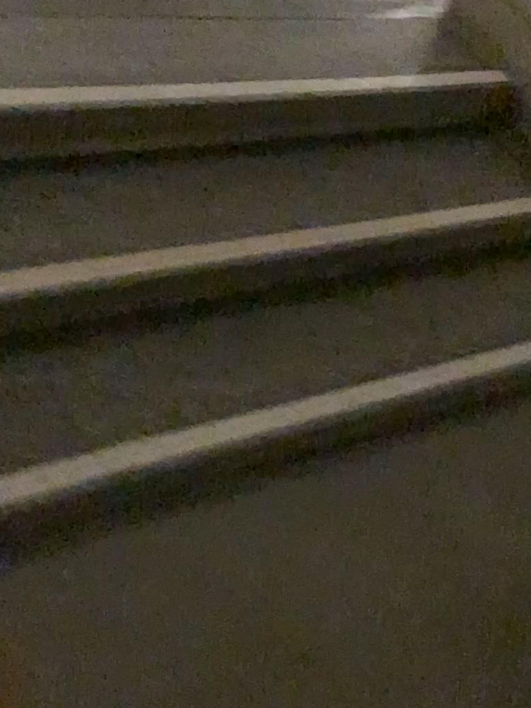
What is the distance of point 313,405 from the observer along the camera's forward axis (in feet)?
6.80

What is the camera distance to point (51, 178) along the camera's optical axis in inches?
82.7

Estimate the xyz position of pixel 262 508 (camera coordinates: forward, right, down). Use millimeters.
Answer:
(2032, -6, 289)

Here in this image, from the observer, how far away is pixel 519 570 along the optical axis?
2124 millimetres

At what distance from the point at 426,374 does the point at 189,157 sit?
2.22 ft

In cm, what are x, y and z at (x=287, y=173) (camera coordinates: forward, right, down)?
(241, 5, -40)

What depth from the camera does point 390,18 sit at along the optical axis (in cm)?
283

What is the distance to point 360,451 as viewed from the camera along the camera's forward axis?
2207 mm

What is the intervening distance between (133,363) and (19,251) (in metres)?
0.29

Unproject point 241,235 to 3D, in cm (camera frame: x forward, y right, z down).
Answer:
(217, -5, -23)

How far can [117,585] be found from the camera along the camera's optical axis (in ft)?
5.94

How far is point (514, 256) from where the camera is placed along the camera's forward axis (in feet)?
8.74

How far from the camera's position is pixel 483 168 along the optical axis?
8.85 ft

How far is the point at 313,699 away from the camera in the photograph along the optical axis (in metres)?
1.77

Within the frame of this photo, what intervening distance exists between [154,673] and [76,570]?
223mm
